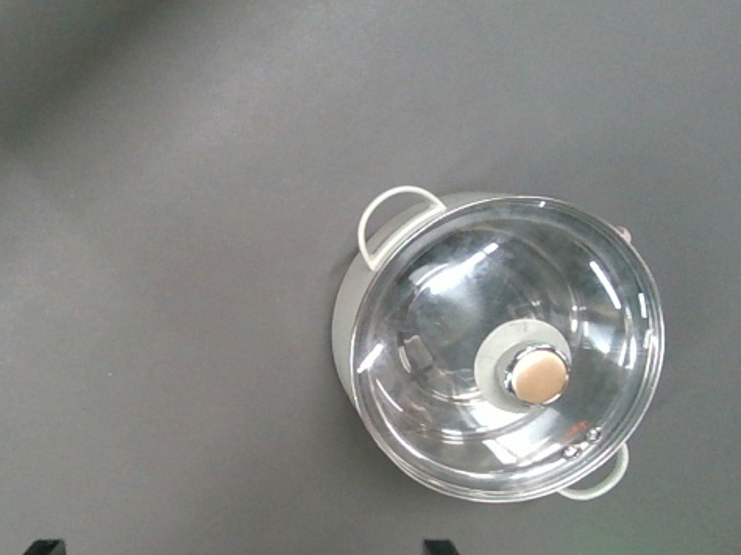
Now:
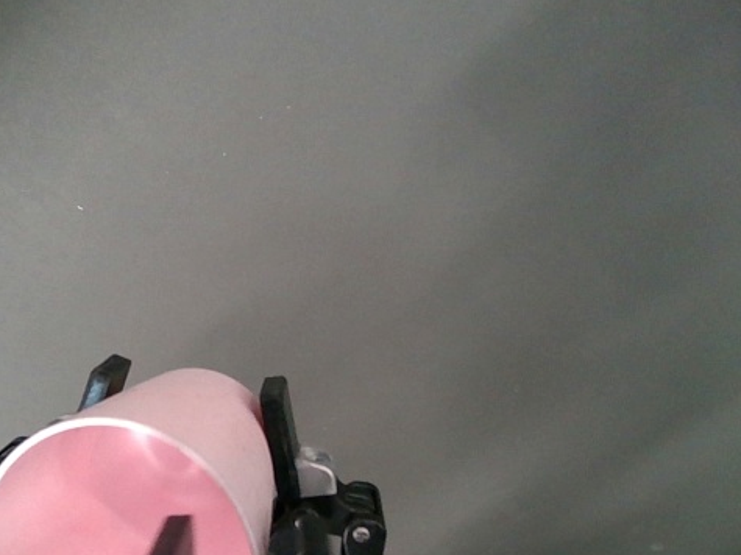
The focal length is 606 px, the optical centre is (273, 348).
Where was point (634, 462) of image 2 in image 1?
out of view
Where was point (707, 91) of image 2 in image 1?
[289, 461]
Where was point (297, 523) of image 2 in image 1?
moved
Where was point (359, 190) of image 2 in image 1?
[45, 506]
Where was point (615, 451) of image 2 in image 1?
out of view
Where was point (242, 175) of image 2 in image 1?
out of view
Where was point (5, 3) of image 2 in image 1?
out of view
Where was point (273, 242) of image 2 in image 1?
out of view
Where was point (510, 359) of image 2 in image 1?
out of view
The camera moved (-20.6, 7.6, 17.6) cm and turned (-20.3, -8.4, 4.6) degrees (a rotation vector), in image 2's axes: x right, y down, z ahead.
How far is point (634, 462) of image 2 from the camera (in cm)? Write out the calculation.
Match in image 1: out of view, so can't triangulate
Depth ≈ 61.9 cm
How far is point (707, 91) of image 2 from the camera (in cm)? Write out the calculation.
Match in image 1: (289, 461)
Lens distortion: small
With the camera's turn undone = (289, 461) rotated by (20.3, 8.4, -4.6) degrees = (380, 239)
Parallax in x = 380 − 707 = -327 px
Pixels from centre = 380 − 273 = 107 px
Depth = (focal length × move right − pixels from centre × move ahead) ÷ parallax = (606 × (-20.6) − 107 × 17.6) ÷ (-327) = (-12483.6 − 1883.2) ÷ (-327) = -14366.8 ÷ (-327) = 43.9 cm
